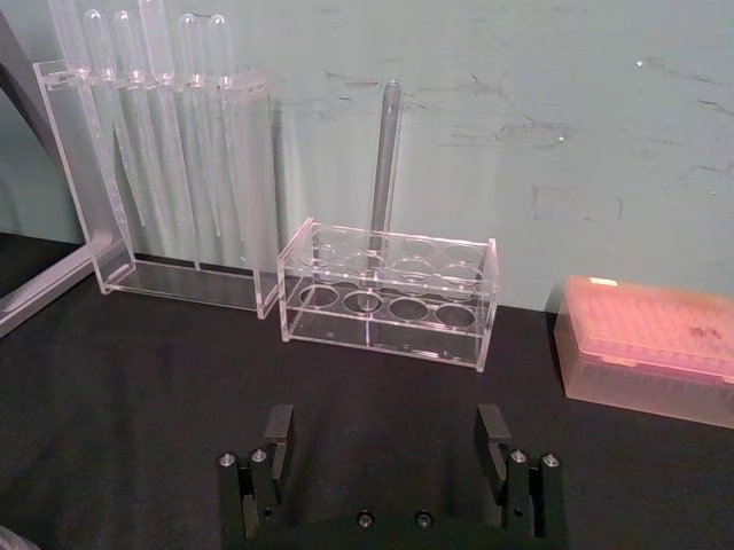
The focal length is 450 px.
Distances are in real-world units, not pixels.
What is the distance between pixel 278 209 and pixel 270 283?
0.07 m

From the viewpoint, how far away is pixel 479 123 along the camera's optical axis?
1.088ft

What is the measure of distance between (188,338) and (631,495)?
0.31m

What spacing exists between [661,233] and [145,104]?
0.41 metres

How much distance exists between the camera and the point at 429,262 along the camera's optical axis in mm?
381

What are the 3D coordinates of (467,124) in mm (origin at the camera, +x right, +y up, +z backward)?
(76, 112, -334)

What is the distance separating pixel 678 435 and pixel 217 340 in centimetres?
32.5

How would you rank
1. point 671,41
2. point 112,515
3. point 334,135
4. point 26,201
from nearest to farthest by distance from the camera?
point 112,515 → point 671,41 → point 334,135 → point 26,201

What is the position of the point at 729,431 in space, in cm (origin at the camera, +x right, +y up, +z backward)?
(23.8, -10.2, -29.1)

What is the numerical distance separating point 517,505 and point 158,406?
243 millimetres

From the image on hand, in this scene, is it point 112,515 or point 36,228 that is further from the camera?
point 36,228

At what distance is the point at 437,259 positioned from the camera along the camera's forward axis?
14.98 inches

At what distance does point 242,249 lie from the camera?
436mm

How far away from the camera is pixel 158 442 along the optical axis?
0.875 feet

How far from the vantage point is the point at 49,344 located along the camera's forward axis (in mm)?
337

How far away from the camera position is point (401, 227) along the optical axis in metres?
0.39

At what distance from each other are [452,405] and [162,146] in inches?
12.58

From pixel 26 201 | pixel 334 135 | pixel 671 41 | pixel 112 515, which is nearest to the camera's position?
pixel 112 515

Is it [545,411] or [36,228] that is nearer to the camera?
[545,411]

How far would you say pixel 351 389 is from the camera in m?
0.31

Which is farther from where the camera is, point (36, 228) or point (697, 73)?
point (36, 228)

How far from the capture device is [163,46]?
29.7cm

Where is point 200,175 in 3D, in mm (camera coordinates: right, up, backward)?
(-146, 89, -401)
